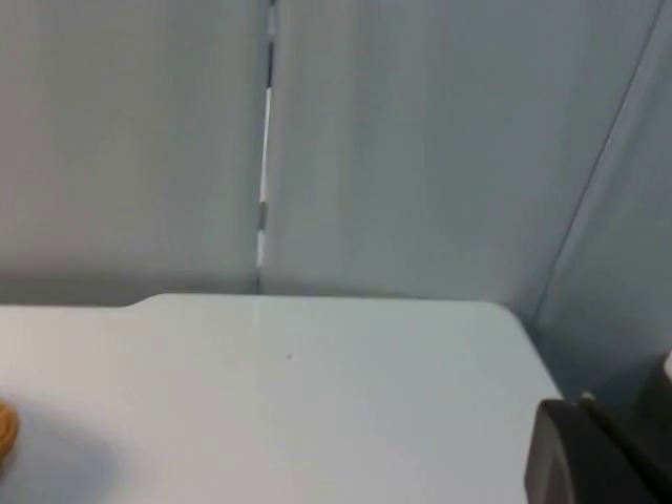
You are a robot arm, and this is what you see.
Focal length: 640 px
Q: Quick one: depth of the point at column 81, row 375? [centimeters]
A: 70.8 centimeters
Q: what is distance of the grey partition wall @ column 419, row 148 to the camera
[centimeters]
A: 77.4 centimeters
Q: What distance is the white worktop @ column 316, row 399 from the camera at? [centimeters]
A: 72.9 centimeters
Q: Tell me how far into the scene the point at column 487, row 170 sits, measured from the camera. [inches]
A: 31.5 inches
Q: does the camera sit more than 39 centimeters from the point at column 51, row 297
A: Yes
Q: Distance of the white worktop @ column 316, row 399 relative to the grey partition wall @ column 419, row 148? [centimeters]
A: 32.3 centimeters
